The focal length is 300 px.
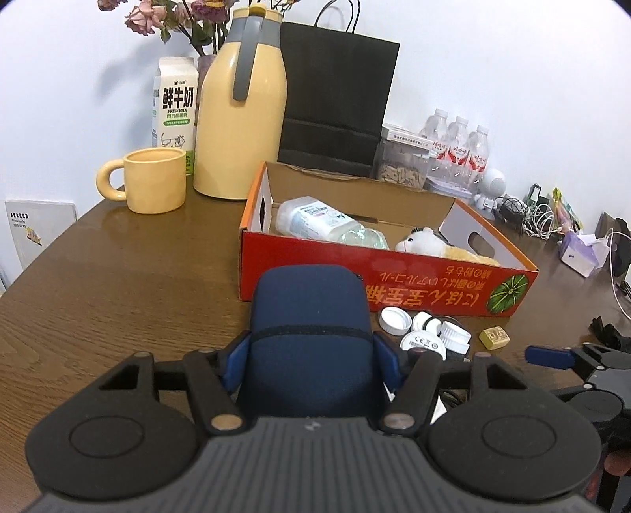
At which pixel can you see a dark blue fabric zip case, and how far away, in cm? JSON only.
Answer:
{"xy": [310, 336], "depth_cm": 12.9}

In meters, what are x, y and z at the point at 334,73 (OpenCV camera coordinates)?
(0.039, -0.354, 0.469)

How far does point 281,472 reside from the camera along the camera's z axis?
44 millimetres

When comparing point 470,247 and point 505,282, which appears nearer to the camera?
point 505,282

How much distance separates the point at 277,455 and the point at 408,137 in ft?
1.808

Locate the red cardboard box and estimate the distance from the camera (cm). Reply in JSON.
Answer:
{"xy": [394, 276], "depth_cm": 24.7}

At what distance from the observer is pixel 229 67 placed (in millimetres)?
335

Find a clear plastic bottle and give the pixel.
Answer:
[316, 221]

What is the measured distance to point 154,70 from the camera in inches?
20.02

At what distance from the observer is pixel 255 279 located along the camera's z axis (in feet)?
0.786

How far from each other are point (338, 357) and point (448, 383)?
0.160ft

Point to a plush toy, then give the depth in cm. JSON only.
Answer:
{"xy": [422, 241], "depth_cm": 32.7}

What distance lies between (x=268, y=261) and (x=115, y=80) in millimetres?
700

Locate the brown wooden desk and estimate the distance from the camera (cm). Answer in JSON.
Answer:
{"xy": [118, 284], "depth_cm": 23.7}

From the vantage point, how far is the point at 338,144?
538 mm

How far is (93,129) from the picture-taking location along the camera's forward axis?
0.559 meters

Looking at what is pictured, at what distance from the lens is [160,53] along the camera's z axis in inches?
19.20

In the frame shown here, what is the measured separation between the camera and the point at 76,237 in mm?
282

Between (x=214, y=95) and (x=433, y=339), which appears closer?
(x=433, y=339)

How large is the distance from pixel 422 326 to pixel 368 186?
255mm

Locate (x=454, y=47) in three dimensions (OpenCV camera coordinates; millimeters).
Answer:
(341, -520, 509)

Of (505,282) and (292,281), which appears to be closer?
(292,281)
